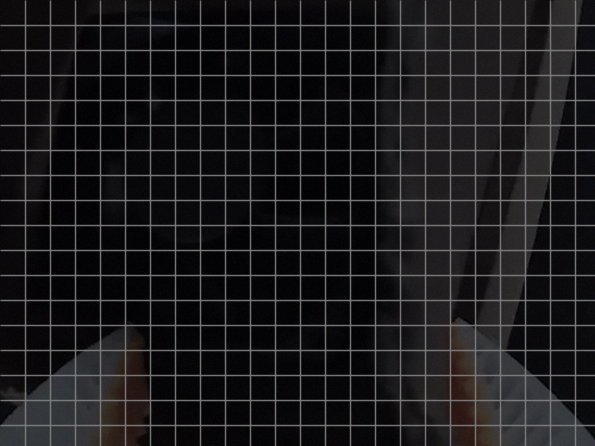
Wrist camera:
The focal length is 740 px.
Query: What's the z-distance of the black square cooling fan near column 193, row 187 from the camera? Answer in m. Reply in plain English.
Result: From the lens, the black square cooling fan near column 193, row 187 is about 0.198 m away.
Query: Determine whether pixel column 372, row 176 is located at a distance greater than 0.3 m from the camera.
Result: Nope.
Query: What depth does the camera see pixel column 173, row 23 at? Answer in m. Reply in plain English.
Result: From the viewpoint of this photo, pixel column 173, row 23 is 0.223 m away.
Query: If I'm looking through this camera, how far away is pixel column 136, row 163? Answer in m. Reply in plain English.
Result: In this image, the depth of pixel column 136, row 163 is roughly 0.203 m.
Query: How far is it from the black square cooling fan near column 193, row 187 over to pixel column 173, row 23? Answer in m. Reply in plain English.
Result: The 3D distance between the black square cooling fan near column 193, row 187 and pixel column 173, row 23 comes to 0.060 m.
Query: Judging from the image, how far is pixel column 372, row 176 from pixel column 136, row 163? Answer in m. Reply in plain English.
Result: Pixel column 136, row 163 lies at a distance from pixel column 372, row 176 of about 0.066 m.
